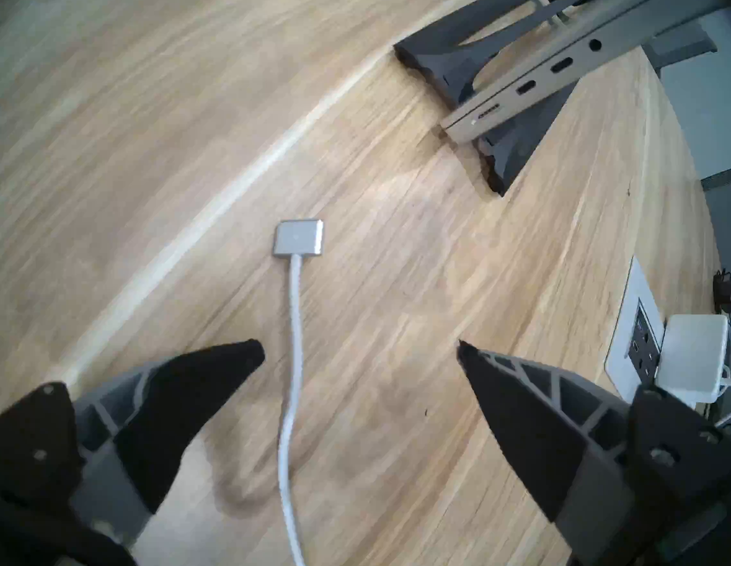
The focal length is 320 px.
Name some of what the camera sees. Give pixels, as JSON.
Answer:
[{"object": "charging cable", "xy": [291, 395]}]

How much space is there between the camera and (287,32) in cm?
12.0

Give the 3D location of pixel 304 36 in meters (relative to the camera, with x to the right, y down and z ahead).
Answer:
(-0.026, -0.109, 0.123)

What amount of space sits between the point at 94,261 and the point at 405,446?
0.470ft

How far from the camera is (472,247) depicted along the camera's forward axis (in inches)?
6.45

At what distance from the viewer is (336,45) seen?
13.1 cm

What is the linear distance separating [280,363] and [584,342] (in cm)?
21.3

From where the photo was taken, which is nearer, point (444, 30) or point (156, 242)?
point (156, 242)

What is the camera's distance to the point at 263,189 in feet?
0.38

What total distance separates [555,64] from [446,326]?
0.12 metres

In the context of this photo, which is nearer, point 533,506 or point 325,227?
point 325,227

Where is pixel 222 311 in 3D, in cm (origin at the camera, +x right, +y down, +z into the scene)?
(-5.0, 1.0, 10.7)

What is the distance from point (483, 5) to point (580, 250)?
0.18m

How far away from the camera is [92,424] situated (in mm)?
55

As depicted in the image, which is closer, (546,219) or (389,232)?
(389,232)

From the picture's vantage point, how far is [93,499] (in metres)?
0.04

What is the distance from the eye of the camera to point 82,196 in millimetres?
86

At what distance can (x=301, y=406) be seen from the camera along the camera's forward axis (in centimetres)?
11.9
